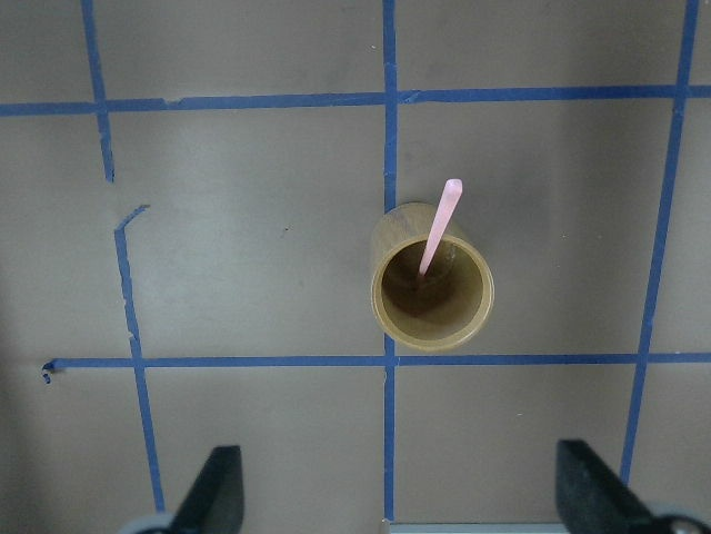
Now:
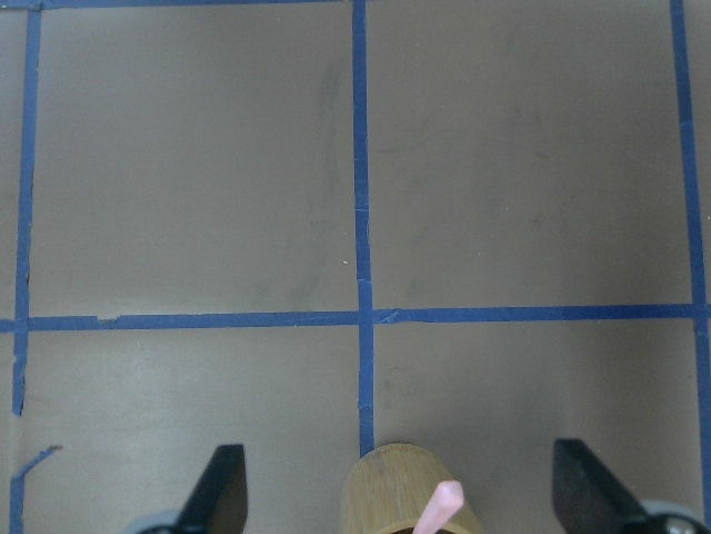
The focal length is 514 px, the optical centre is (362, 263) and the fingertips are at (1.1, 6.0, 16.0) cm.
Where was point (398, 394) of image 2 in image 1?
[417, 163]
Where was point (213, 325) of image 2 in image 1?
[262, 105]
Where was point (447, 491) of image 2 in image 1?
[451, 184]
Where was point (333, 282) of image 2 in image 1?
[363, 65]
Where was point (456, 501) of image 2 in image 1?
[458, 189]
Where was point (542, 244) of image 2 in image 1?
[549, 29]
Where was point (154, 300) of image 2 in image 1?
[210, 84]
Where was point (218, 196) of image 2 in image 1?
out of view
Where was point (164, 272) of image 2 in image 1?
[216, 58]
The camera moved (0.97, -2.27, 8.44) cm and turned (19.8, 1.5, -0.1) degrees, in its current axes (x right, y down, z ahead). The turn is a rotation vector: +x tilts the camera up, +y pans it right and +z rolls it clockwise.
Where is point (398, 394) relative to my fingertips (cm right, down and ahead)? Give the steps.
In image 1: (417, 163)
Lens distortion: small
Corrected for the turn = (417, 163) rotated by (-19.8, -1.5, 0.1) degrees = (403, 343)
Shift in y = 343 − 394 = -51 px
Pixels from centre = 343 − 263 = 80 px
Depth = (focal length × move down − pixels from centre × move ahead) ÷ shift = (514 × (-2.27) − 80 × 8.44) ÷ (-51) = (-1166.78 − 675.2) ÷ (-51) = -1841.98 ÷ (-51) = 36.1 cm
Right of the camera = (x − centre x) × depth ÷ focal length = (398 − 362) × 36.1 ÷ 514 = 2.5 cm
Down from the camera = (y − centre y) × depth ÷ focal length = (394 − 263) × 36.1 ÷ 514 = 9.2 cm
From the fingertips = (right, down, depth) − fingertips = (2.5, 9.2, 36.1) − (1.1, 6.0, 16.0) = (1.4, 3.2, 20.1) cm
Between the fingers? no
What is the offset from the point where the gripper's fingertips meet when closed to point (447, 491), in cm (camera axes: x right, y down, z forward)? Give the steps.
In image 1: (451, 184)
Lens distortion: small
Corrected for the turn = (451, 184) rotated by (-19.8, -1.5, 0.1) degrees = (438, 364)
Shift in y = 364 − 491 = -127 px
Pixels from centre = 364 − 263 = 101 px
Depth = (focal length × move down − pixels from centre × move ahead) ÷ shift = (514 × (-2.27) − 101 × 8.44) ÷ (-127) = (-1166.78 − 852.44) ÷ (-127) = -2019.22 ÷ (-127) = 15.9 cm
Right of the camera = (x − centre x) × depth ÷ focal length = (447 − 362) × 15.9 ÷ 514 = 2.6 cm
Down from the camera = (y − centre y) × depth ÷ focal length = (491 − 263) × 15.9 ÷ 514 = 7.1 cm
From the fingertips = (right, down, depth) − fingertips = (2.6, 7.1, 15.9) − (1.1, 6.0, 16.0) = (1.5, 1.1, -0.1) cm
Between the fingers? maybe
